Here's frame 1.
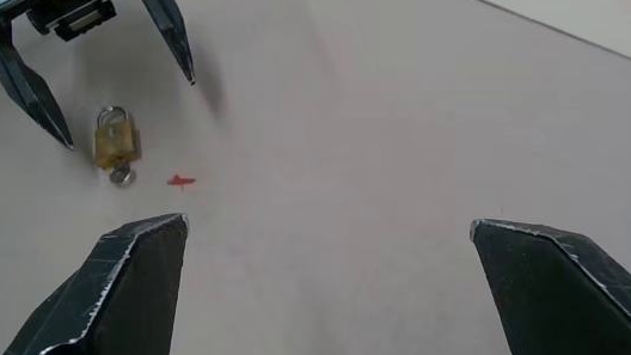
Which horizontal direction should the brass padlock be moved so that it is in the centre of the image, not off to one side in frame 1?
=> Right
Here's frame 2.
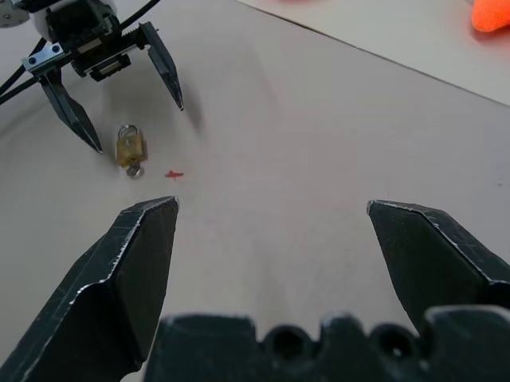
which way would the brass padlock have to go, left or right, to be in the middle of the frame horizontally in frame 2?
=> Right
